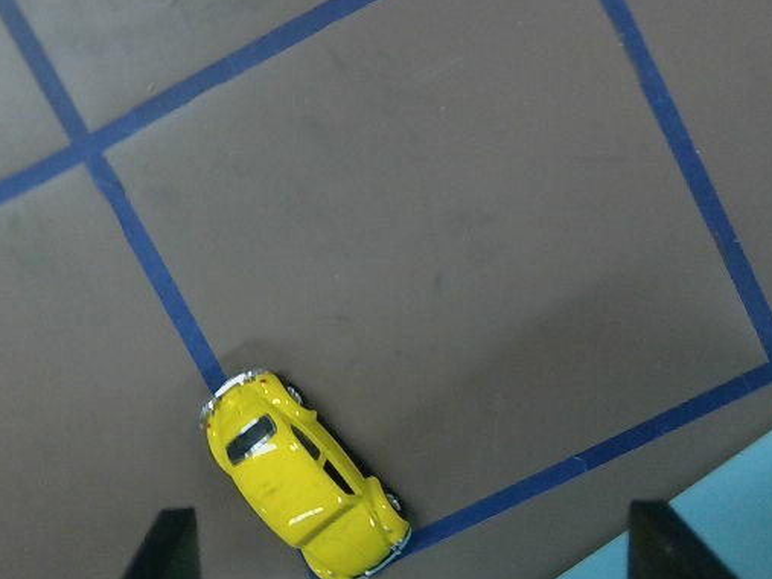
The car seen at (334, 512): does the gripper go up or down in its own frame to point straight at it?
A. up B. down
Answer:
B.
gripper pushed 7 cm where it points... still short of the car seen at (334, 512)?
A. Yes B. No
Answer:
A.
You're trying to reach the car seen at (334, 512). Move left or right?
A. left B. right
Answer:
A.
